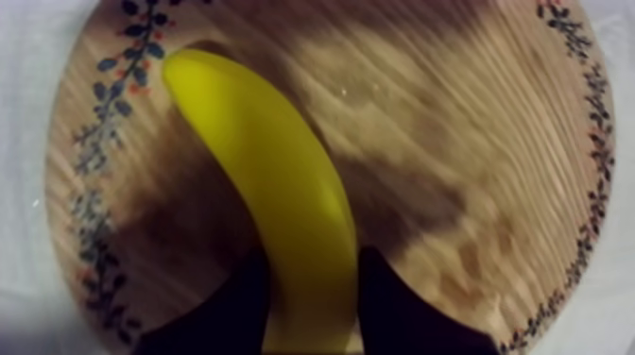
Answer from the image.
<question>When you look at this photo, can you tell me which of the two, the surface at 168,230 or the surface at 266,172, is positioned farther away from the camera that took it? Format: JSON</question>
<answer>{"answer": "surface at 168,230"}</answer>
<question>Where along the depth axis is the surface at 445,53, counting from the camera? Use centimeters. Format: JSON</question>
<answer>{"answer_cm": 14.2}</answer>
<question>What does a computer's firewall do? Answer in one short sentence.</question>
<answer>A firewall filters network traffic to block unwanted connections.</answer>
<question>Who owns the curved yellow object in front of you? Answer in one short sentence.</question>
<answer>I can't tell who owns it from the photo.</answer>
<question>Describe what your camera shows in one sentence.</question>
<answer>A yellow banana-shaped object lies between two dark gripper fingers above a round, wood-patterned surface with a leafy border.</answer>
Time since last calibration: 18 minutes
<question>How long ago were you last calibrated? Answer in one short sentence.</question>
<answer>I was last calibrated 18 minutes ago.</answer>
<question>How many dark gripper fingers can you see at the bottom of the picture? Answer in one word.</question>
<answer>Two</answer>
<question>The yellow toy banana at pixel 273,179 — depth? Use centimeters. Format: JSON</question>
<answer>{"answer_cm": 11.1}</answer>
